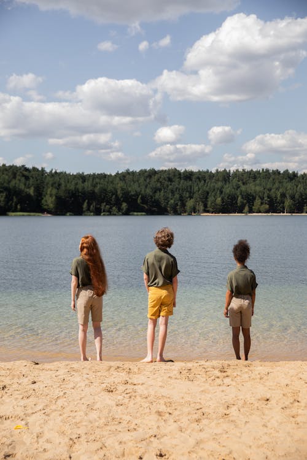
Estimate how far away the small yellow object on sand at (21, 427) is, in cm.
477.0
